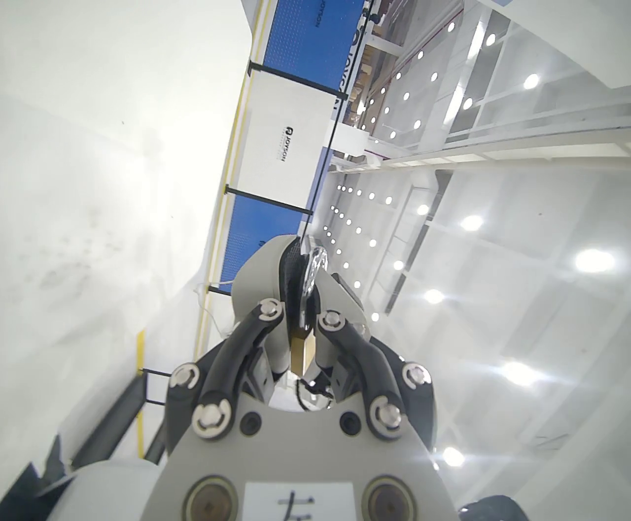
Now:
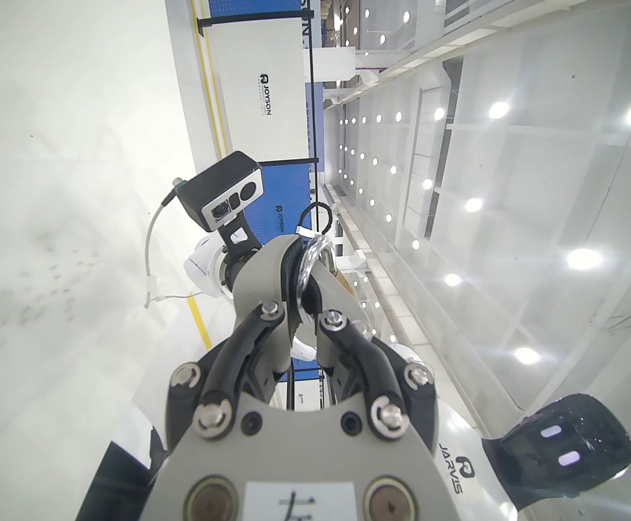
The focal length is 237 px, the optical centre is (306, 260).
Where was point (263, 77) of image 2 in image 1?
[288, 129]
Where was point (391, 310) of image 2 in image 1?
hidden
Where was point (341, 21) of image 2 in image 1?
[364, 109]
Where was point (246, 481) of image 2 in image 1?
on the gripper
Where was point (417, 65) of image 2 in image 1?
[414, 165]
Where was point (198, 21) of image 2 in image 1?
[250, 63]
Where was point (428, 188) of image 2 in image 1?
[397, 269]
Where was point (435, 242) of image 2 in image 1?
[393, 320]
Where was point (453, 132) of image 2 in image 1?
[430, 229]
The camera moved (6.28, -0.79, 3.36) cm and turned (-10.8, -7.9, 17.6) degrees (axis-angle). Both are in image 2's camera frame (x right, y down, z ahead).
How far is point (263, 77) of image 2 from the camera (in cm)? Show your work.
In image 1: (288, 129)
Lens distortion: small
Corrected for the turn = (288, 129) rotated by (10.8, 7.9, -17.6) degrees = (269, 75)
Shift in x = 269 - 263 = 6 px, too small to triangulate
Depth by eye ≈ 226.8 cm
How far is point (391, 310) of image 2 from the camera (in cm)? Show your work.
In image 1: hidden, so can't triangulate
Depth by eye ≈ 573.4 cm
